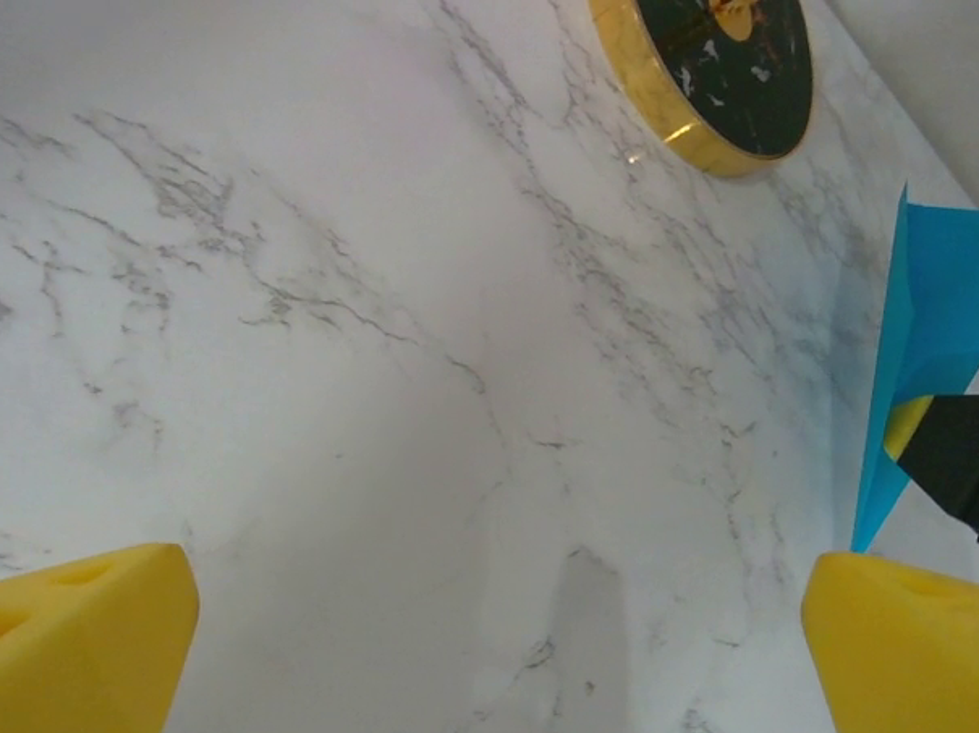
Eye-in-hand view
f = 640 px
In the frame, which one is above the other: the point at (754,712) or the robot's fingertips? In the frame, the robot's fingertips are above the point at (754,712).
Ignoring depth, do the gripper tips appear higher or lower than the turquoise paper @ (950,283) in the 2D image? The gripper tips are lower in the 2D image.
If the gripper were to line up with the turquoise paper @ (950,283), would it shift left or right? Looks like right.
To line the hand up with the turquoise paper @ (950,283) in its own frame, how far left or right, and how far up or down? The gripper should go 21.6cm right and 3.4cm down.
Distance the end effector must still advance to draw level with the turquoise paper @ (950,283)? Around 22.3cm to go.
